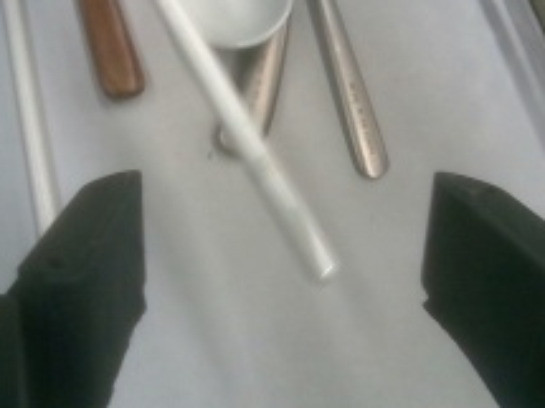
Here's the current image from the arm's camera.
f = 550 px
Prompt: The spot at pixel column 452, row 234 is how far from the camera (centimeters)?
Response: 9.2

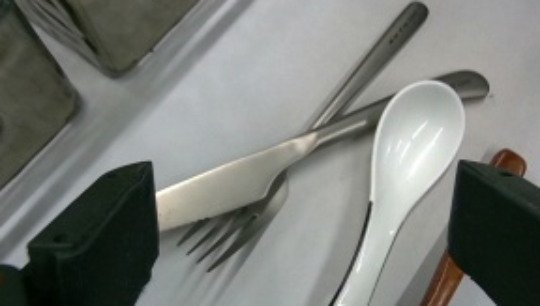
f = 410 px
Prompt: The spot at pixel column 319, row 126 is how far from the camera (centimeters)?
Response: 19.6

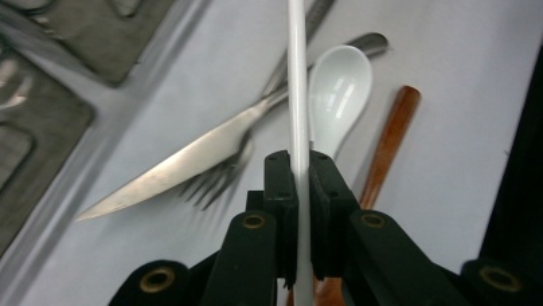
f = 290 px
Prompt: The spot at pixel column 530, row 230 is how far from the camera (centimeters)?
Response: 21.2

